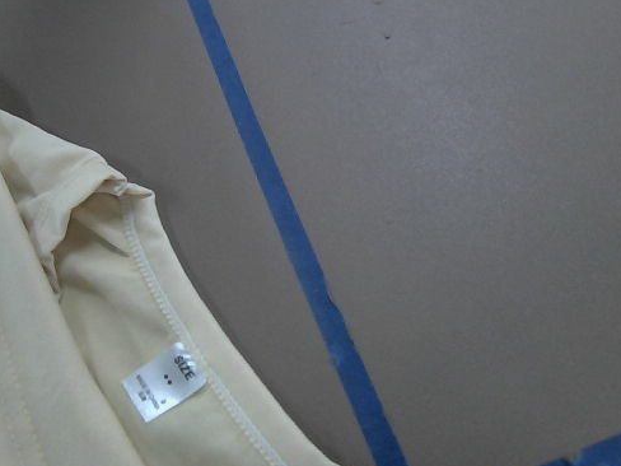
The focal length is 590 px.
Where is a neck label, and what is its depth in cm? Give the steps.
Location: (164, 383)
Edges: (133, 403), (194, 362)
Apparent size = sqrt((194 - 133)^2 + (403 - 362)^2) = 73 px
Physical size: about 2.7 cm
Distance = focal length * physical size / apparent size = 590 * 2.7 / 73 = 21.8 cm
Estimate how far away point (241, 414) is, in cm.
21.4
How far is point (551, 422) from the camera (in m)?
0.193
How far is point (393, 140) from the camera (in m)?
0.247
